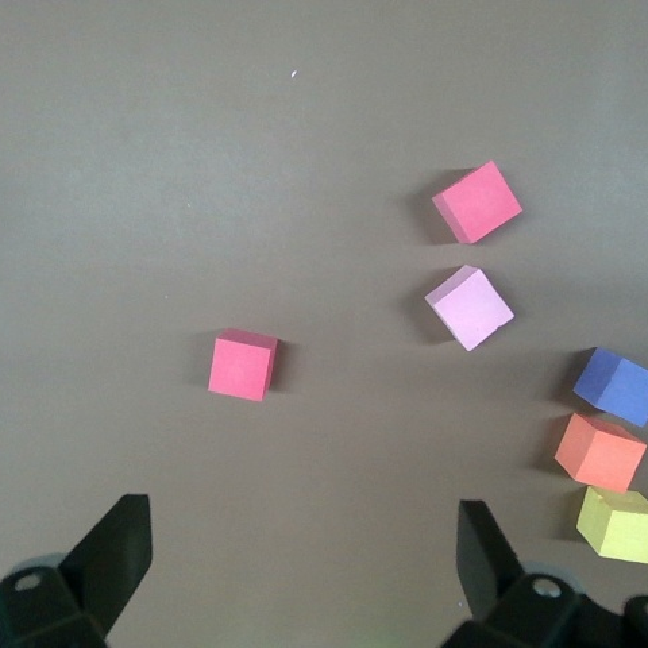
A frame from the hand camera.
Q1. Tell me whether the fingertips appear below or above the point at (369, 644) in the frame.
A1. above

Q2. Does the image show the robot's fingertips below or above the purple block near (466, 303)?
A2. below

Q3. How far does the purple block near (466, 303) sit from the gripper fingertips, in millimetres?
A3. 410 millimetres

